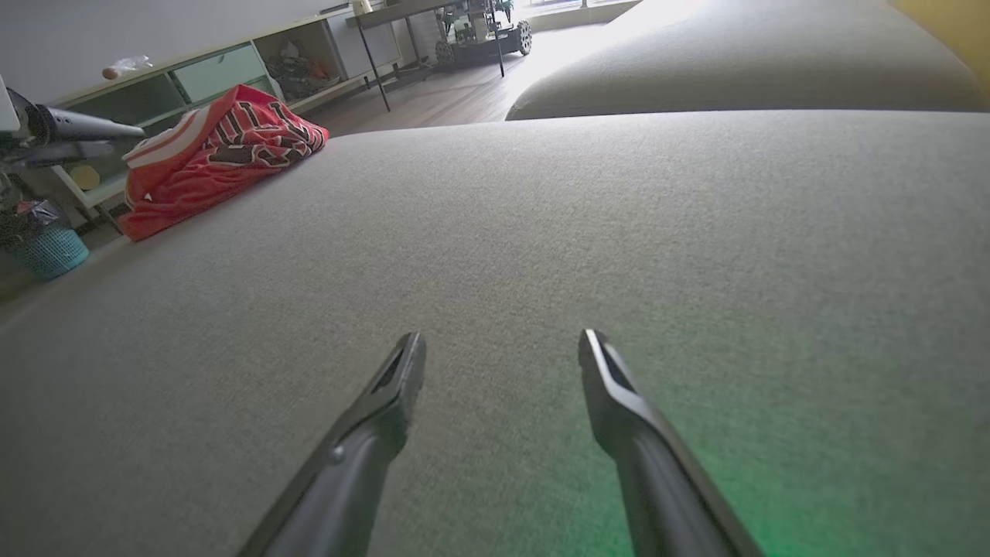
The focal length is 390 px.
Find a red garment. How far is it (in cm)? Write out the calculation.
Location: (235, 140)
Edge pixels: (126, 199), (290, 111)
Span in pixels = √((290 - 126)² + (199 - 111)²) = 186 px
Physical span ≈ 18.0 cm
Depth = focal length · physical span / span in pixels = 390 · 18.0 / 186 = 37.7 cm
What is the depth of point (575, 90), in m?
0.534
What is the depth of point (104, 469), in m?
0.147
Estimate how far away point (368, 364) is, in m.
0.149
